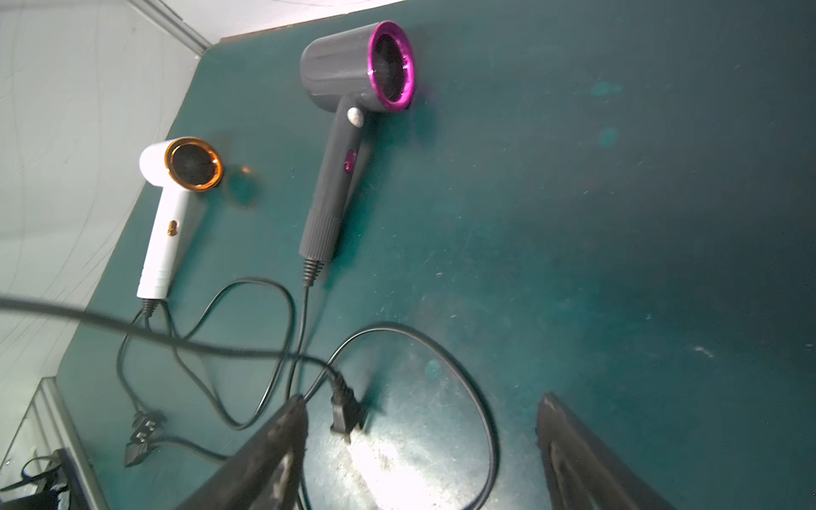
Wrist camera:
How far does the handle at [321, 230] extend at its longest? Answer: About 16.8 cm
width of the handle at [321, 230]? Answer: About 3.3 cm
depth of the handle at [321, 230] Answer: About 30.0 cm
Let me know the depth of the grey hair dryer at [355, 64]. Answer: About 29.5 cm
